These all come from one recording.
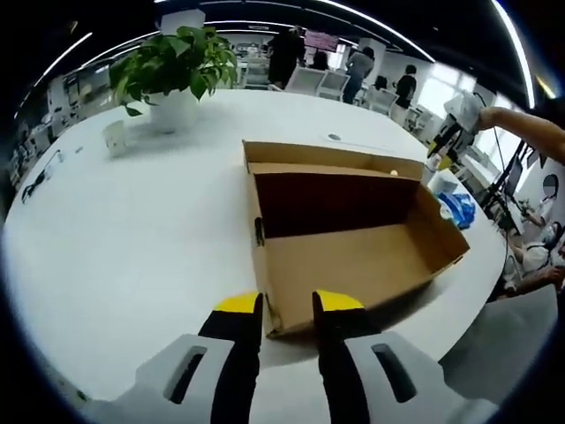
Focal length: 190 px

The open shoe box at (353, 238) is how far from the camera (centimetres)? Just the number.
26.9

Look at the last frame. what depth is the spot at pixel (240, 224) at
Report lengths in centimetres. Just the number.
25.6

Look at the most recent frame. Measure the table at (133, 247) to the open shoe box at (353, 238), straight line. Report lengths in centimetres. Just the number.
32.6

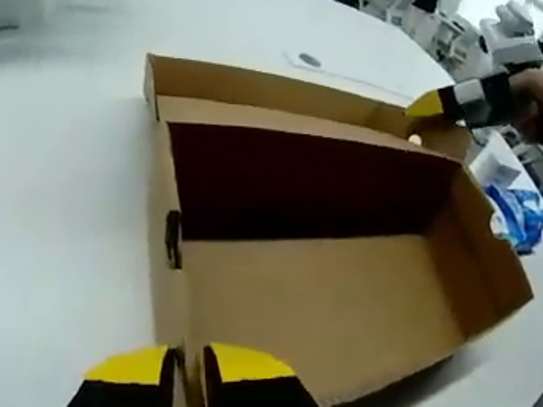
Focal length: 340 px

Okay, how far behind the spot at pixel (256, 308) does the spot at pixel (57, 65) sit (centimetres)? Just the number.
9.1

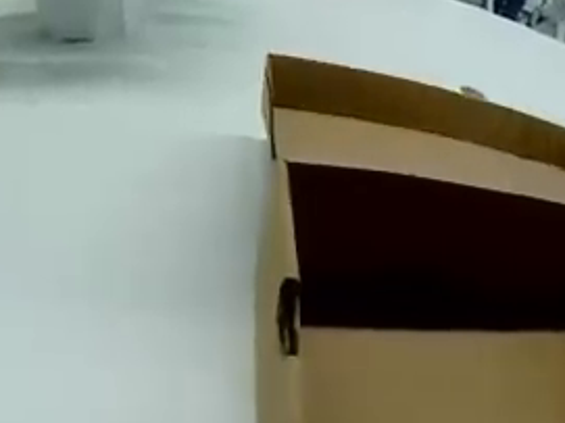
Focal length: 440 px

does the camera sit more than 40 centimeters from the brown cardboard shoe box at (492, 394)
No

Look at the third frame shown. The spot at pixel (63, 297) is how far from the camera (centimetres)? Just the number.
22.1

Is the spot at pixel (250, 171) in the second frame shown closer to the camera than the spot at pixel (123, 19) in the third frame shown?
Yes

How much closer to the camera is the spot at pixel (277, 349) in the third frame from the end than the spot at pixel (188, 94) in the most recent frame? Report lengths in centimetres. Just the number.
23.3

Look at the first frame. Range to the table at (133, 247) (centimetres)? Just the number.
18.9

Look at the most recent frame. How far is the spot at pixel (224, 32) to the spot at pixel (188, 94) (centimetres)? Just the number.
16.6

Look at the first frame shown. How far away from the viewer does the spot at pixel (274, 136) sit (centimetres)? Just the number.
45.9

